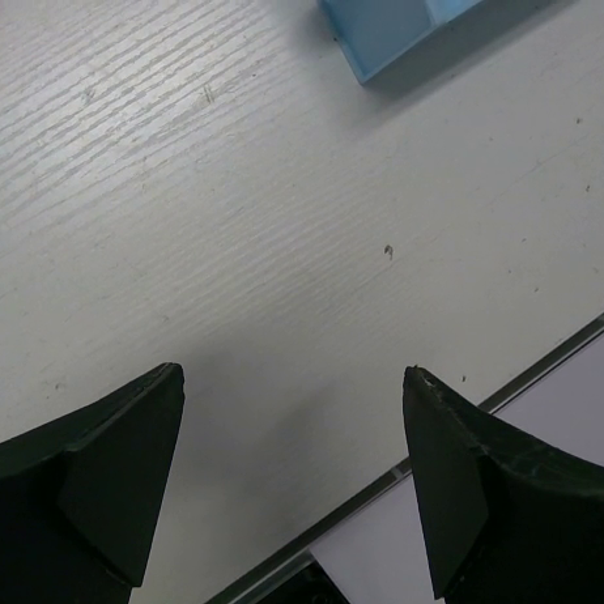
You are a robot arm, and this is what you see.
Is the gripper's aim off the light blue tray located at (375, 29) by no more than 3cm?
no
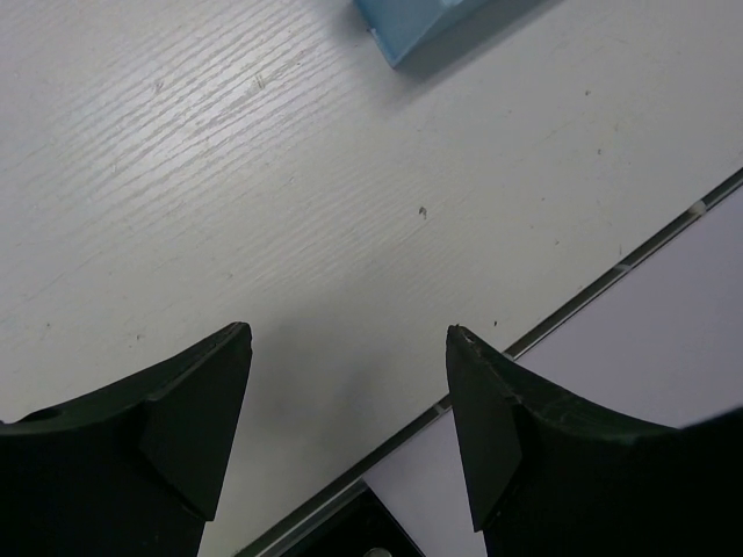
Is the gripper's aim off the light blue tray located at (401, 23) by no more than 2cm?
no
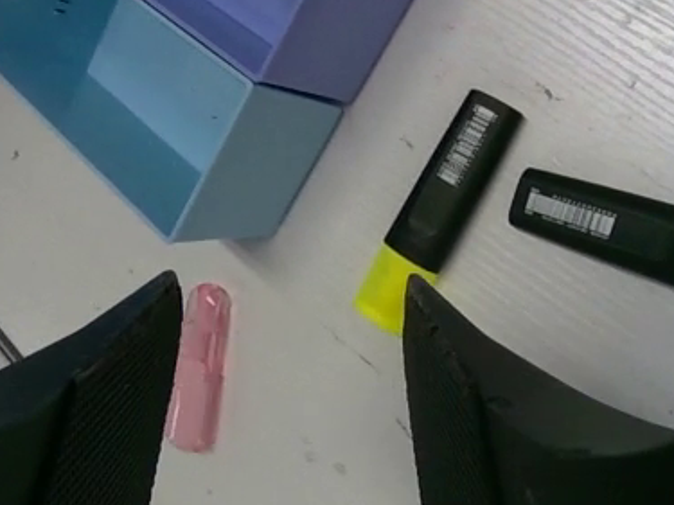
Is the gripper's aim off the yellow-capped highlighter by no more than 5cm?
no
